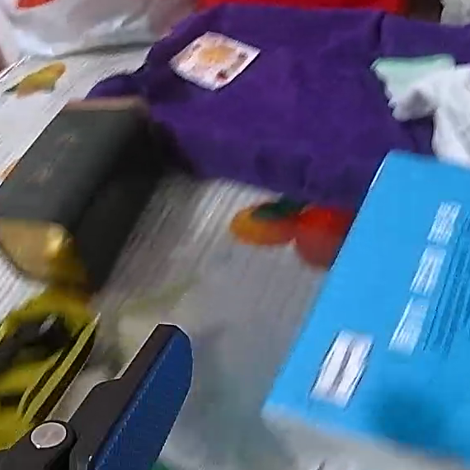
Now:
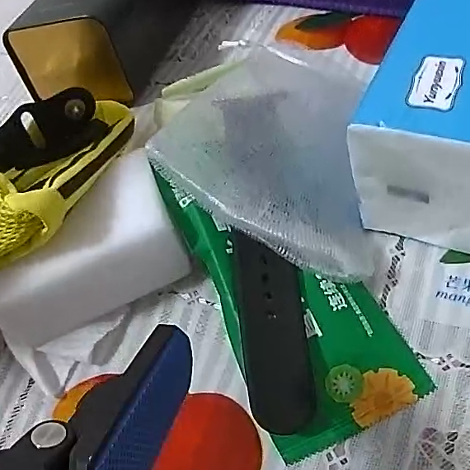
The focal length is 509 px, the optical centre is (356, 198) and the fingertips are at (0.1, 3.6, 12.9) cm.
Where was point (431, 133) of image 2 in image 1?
[332, 425]
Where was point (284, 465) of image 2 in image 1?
out of view
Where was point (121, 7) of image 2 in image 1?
[82, 204]
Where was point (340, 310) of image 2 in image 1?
out of view
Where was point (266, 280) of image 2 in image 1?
out of view
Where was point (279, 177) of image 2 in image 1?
[214, 428]
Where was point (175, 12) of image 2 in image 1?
[137, 186]
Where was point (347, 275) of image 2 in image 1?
out of view
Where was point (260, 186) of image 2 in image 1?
[197, 439]
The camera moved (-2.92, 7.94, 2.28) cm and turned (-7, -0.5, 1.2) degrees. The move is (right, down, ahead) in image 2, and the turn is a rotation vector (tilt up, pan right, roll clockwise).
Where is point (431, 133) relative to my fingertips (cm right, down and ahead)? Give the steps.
In image 1: (332, 425)
Lens distortion: too large to triangulate
Depth ≈ 15.4 cm
Right of the camera = (x - centre x) · depth / focal length = (431 - 356) · 15.4 / 509 = 2.3 cm
Down from the camera = (y - centre y) · depth / focal length = (133 - 198) · 15.4 / 509 = -2.0 cm
Offset = (right, down, depth) - fingertips = (2.3, -2.0, 15.4) - (0.1, 3.6, 12.9) = (2.2, -5.6, 2.5) cm
Between the fingers? no
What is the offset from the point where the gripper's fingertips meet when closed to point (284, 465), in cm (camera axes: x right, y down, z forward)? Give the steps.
In image 1: out of view, so can't triangulate
Depth ≈ 14.4 cm
Right of the camera ≈ -2.3 cm
Down from the camera ≈ 8.4 cm
Offset = (right, down, depth) - fingertips = (-2.3, 8.4, 14.4) - (0.1, 3.6, 12.9) = (-2.4, 4.8, 1.5) cm
Between the fingers? no
